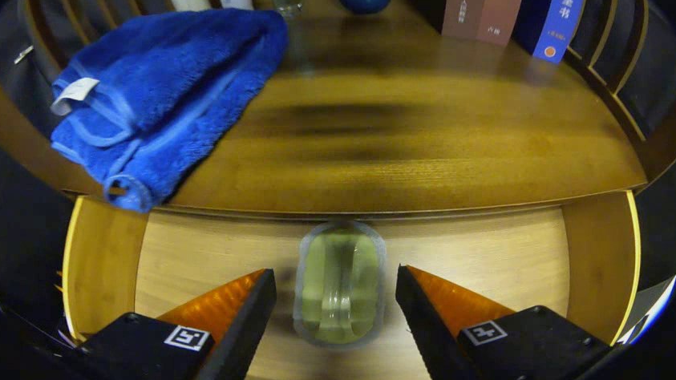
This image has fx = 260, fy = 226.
(1) Check if the folded blue towel at (167,90) is closer to camera than pixel (354,114).
Solution: Yep.
(2) Is it pixel (396,27) or pixel (269,206) that's farther from the camera?
Solution: Pixel (396,27).
(3) Tell me the distance from the camera to pixel (416,95). (Unit: m)
Solution: 0.161 metres.
(4) Taking 0.2 metres as the threshold, is pixel (184,66) beyond it from the camera?
Solution: Nope.
(5) Estimate depth: pixel (450,30). (Unit: m)
Solution: 0.187 metres.
(6) I want to know how far pixel (214,150) is from the camera. (Unit: m)
Solution: 0.150 metres.
(7) What is the direct line distance between pixel (396,27) and the folded blue towel at (167,90), in m?
Solution: 0.222 metres.
(8) Pixel (450,30) is how far from pixel (354,114), in m?
Solution: 0.155 metres.
